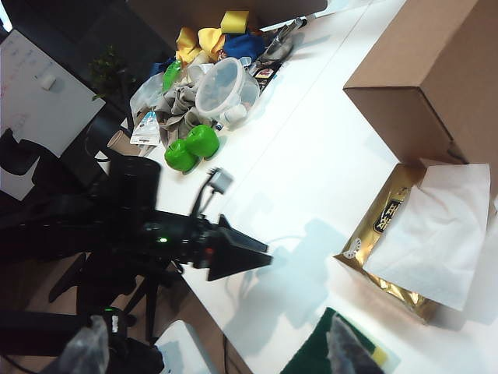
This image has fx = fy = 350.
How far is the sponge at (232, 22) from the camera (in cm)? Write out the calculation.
Actual size ≈ 8.2 cm
Endpoints: (221, 22), (247, 22)
Apparent size = 247 - 221 = 26 px
Distance from the camera = focal length · actual size / apparent size = 350 · 8.2 / 26 = 110.4 cm
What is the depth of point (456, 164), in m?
0.337
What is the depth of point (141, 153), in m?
1.353
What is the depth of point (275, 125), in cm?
76.7
